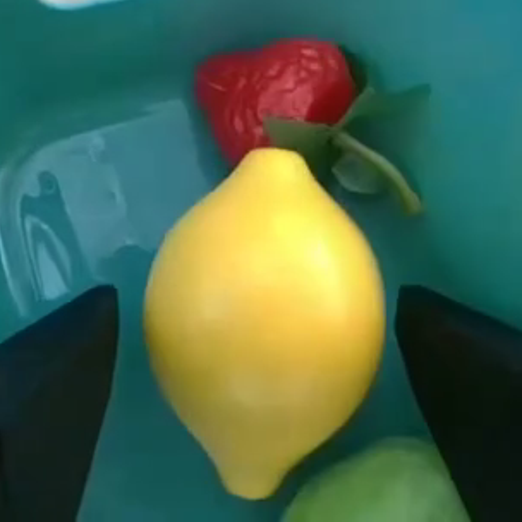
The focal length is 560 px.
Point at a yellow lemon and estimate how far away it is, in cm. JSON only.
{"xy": [263, 316], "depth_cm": 8.5}
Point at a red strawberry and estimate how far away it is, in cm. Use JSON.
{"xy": [279, 90], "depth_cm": 10.8}
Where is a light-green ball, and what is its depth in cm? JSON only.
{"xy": [380, 486], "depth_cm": 9.1}
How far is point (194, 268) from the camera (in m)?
0.090
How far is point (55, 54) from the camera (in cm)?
10.7
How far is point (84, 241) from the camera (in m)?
0.121
